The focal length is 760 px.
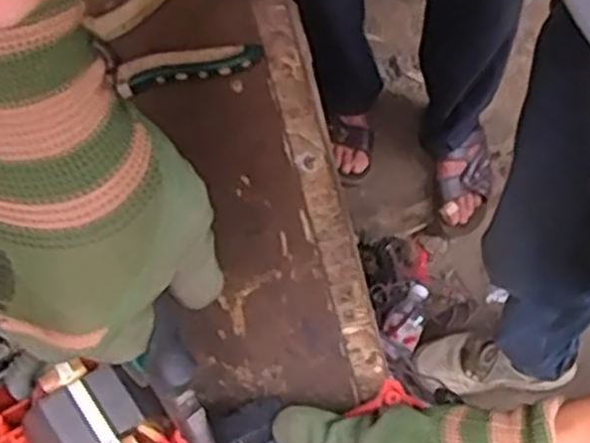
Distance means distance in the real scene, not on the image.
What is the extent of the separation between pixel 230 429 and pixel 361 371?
0.09 meters

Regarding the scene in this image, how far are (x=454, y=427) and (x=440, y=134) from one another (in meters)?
1.01

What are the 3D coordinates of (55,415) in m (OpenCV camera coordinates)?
(-0.109, 0.090, 0.366)

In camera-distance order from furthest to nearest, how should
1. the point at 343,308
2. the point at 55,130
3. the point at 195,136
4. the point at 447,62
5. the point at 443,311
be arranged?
1. the point at 443,311
2. the point at 447,62
3. the point at 195,136
4. the point at 343,308
5. the point at 55,130

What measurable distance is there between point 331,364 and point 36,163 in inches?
8.84

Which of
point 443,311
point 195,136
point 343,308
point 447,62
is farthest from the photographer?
point 443,311

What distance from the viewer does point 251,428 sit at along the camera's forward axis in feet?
1.25

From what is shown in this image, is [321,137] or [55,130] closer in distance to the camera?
[55,130]

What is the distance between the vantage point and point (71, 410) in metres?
0.37

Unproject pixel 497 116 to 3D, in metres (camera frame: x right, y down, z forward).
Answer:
(0.377, -0.195, 1.397)

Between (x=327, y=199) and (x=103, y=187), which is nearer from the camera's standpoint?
(x=103, y=187)

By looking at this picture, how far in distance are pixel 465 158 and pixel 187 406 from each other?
108.1cm

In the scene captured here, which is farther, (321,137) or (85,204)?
(321,137)

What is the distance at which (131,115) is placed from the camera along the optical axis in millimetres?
273

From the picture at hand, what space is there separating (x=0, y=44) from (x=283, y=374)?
0.24 metres

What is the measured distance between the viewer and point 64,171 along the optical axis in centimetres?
25.4

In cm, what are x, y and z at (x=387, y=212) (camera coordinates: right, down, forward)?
(16.9, -1.7, 137.8)

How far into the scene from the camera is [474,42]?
1061 mm

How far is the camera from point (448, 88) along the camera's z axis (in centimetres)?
120.5

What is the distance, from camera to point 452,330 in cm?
128.9

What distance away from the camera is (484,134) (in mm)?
1346

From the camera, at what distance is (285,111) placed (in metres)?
0.53

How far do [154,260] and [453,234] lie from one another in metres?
1.15
